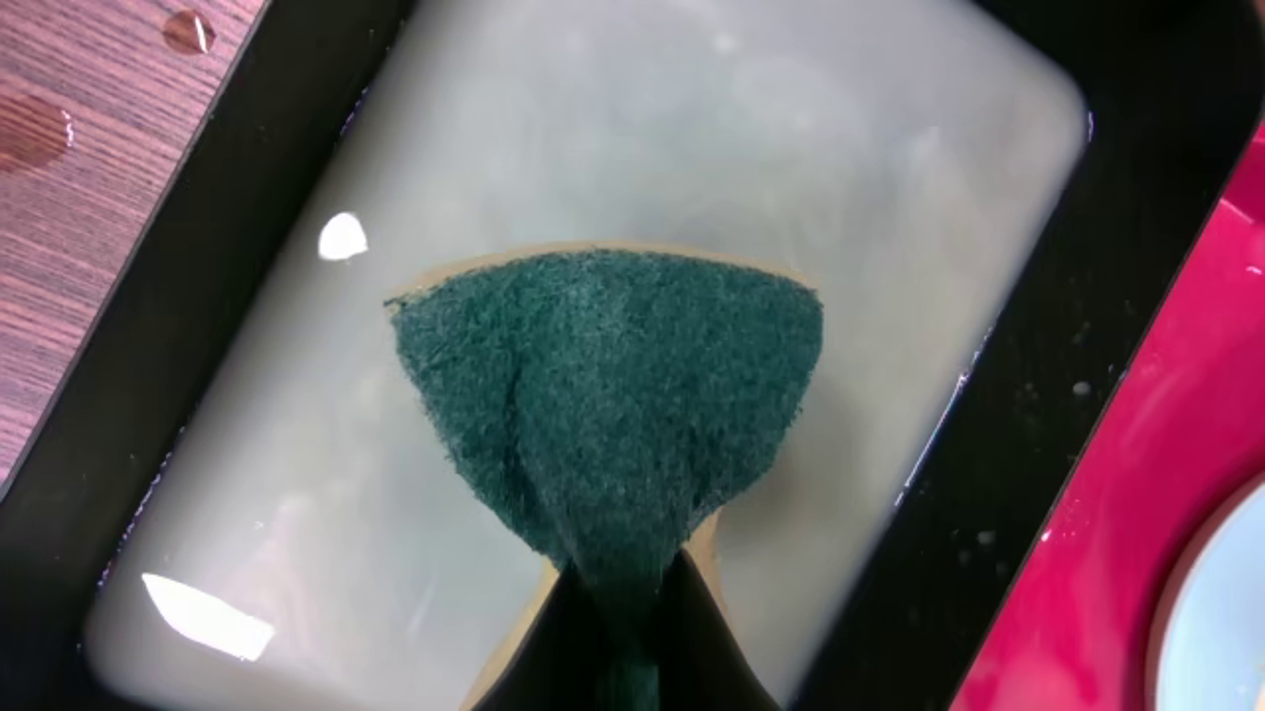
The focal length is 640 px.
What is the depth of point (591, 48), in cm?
15.7
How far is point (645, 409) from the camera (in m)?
0.081
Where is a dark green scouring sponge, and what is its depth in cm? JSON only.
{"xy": [607, 364], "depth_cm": 8.0}
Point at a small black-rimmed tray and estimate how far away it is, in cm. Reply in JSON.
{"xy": [1161, 58], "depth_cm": 15.5}
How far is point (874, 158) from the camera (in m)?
0.170
